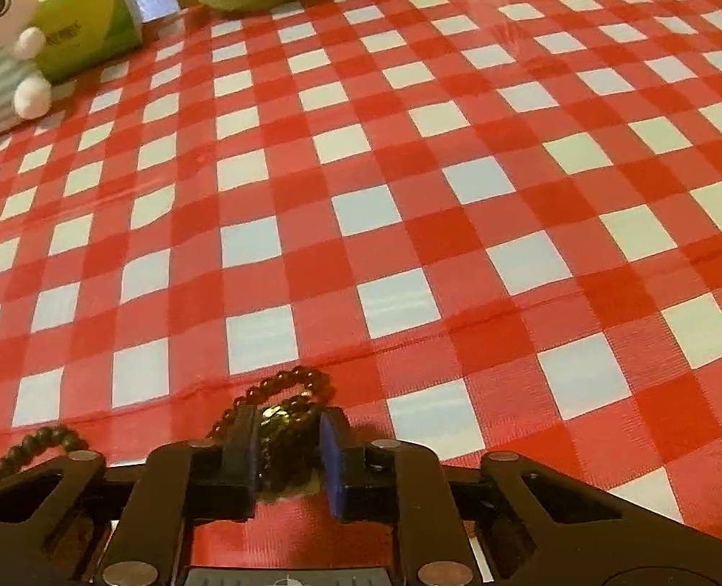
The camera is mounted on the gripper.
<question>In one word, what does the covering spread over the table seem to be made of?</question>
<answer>Plastic</answer>
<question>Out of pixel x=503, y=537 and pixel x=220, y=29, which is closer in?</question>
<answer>pixel x=503, y=537</answer>
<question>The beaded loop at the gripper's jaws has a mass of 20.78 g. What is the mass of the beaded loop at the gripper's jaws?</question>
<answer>20.78 g</answer>
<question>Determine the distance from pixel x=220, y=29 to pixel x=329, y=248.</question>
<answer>302 mm</answer>
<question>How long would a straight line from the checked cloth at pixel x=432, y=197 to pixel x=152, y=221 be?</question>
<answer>146 mm</answer>
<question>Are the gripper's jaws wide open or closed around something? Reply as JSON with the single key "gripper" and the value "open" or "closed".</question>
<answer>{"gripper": "closed"}</answer>
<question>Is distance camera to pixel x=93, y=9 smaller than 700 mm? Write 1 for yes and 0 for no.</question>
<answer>1</answer>
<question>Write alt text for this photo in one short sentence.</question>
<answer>A robot gripper holds a dark beaded loop above a red and white checked tablecloth.</answer>
